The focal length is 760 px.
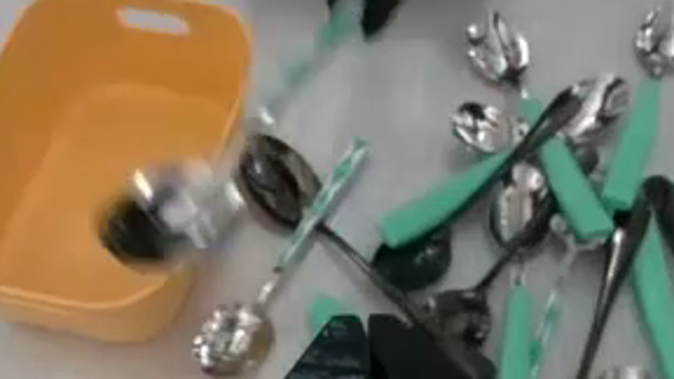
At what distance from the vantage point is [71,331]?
40.3cm

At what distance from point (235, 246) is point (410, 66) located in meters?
0.182

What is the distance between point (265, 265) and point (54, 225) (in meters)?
0.134

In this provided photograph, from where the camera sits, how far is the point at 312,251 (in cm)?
45.1

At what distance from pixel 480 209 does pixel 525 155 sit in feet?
0.137

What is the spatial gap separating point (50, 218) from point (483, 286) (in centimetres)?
26.3

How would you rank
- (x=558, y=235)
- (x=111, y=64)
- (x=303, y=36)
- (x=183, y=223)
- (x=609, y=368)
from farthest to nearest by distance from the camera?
1. (x=303, y=36)
2. (x=111, y=64)
3. (x=558, y=235)
4. (x=609, y=368)
5. (x=183, y=223)

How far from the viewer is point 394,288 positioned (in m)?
0.427

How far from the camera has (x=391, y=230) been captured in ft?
1.451

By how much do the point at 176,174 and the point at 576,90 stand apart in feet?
1.080

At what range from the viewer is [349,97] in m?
0.519

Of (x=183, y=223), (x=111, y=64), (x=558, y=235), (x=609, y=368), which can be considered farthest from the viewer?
(x=111, y=64)

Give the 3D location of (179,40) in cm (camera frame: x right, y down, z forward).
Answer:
(-10.0, -9.3, 47.5)

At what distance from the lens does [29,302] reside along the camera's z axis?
0.363m

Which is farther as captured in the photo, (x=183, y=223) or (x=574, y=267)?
(x=574, y=267)

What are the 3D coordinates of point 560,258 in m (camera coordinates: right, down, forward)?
(0.129, 0.041, 0.449)

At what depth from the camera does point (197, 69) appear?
489mm

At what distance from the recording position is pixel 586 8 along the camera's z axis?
1.857ft

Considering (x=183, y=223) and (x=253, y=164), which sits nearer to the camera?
(x=183, y=223)

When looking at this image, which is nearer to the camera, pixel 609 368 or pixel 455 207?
pixel 609 368

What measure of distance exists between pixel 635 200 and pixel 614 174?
1.9cm

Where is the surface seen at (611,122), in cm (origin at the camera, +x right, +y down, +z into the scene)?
(17.3, -4.2, 49.7)

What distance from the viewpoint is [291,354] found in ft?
1.364
